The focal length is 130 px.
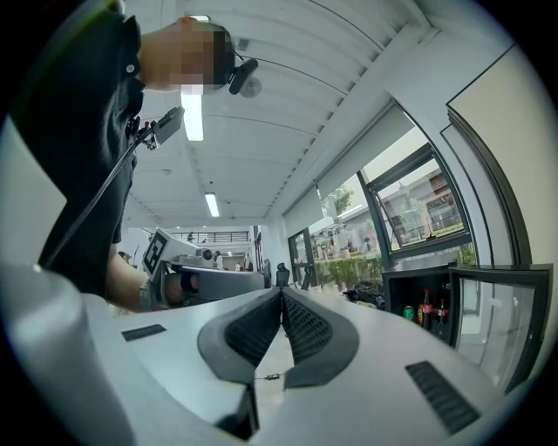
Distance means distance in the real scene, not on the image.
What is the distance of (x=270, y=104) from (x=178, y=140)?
127.1 cm

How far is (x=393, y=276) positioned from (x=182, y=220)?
15.650 feet

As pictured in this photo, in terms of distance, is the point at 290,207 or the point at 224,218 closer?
the point at 290,207

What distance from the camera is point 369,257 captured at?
1.49 metres

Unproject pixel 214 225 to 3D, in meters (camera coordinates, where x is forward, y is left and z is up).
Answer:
(3.864, 2.042, -0.056)

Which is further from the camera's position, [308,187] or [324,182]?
[308,187]

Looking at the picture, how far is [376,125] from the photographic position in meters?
1.15

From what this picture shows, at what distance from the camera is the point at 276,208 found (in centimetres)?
355.6

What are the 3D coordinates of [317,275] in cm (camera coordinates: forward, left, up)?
(251.2, -75.4, -105.9)

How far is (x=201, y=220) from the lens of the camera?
12.344 ft

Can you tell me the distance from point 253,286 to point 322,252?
2452 mm

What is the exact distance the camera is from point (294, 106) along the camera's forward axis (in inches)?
50.55

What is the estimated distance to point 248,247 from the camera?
4.52 meters

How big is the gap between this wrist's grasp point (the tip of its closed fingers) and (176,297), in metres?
0.15

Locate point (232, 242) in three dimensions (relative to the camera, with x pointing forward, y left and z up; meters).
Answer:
(4.459, 1.691, -0.677)

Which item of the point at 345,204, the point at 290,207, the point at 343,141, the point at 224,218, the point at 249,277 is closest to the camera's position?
the point at 249,277

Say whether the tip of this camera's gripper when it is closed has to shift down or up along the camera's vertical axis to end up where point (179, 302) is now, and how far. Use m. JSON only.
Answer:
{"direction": "down", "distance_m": 0.058}

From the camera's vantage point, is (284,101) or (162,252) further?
(284,101)

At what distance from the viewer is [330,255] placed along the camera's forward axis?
2215 mm

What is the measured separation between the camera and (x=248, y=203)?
3454 millimetres

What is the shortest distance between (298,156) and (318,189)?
2.239ft

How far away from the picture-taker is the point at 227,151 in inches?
69.65

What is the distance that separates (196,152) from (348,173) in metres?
2.23

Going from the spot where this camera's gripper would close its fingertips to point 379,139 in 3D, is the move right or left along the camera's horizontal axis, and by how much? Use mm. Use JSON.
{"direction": "right", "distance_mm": 1140}

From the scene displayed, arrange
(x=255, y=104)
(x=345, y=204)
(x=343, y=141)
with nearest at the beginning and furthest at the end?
(x=255, y=104), (x=343, y=141), (x=345, y=204)

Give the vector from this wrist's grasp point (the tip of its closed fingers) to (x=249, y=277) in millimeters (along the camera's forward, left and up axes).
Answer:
(37, 28, -9)

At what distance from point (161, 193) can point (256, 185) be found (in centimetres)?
218.4
